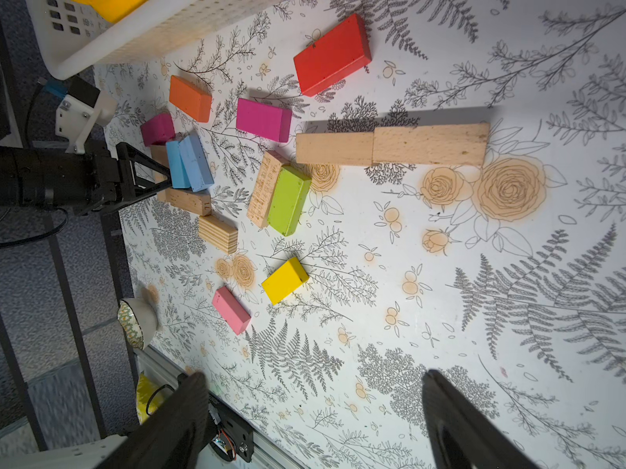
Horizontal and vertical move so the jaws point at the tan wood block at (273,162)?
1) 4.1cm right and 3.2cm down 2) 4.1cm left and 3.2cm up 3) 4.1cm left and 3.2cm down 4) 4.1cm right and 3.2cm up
2
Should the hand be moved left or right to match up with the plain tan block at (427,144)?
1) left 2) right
2
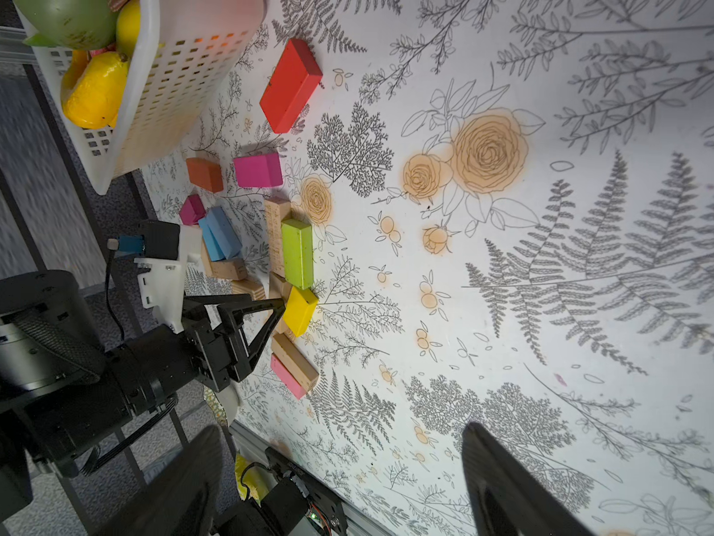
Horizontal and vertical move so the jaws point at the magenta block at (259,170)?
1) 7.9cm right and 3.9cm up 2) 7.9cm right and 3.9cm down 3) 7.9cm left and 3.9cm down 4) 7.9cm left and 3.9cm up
4
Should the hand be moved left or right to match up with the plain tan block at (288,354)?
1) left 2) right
1
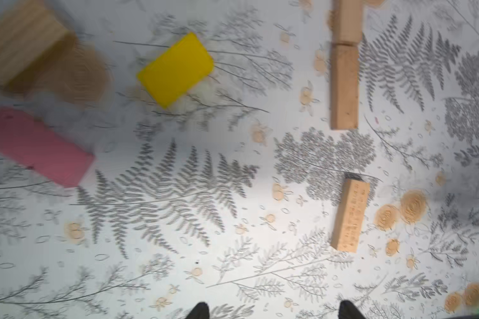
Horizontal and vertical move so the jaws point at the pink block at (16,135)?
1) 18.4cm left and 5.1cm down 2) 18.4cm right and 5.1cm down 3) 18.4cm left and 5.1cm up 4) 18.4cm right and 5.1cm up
3
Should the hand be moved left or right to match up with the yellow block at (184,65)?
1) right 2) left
2
